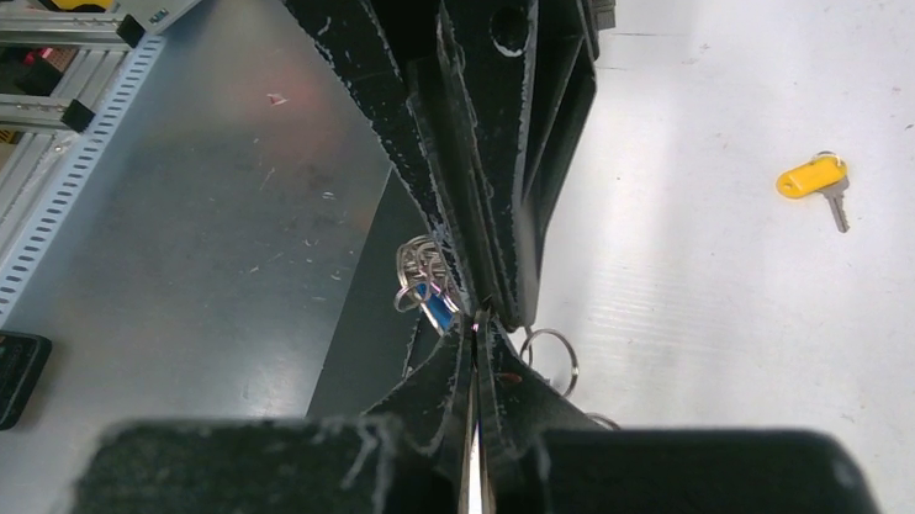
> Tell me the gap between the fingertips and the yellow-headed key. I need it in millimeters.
about 348 mm
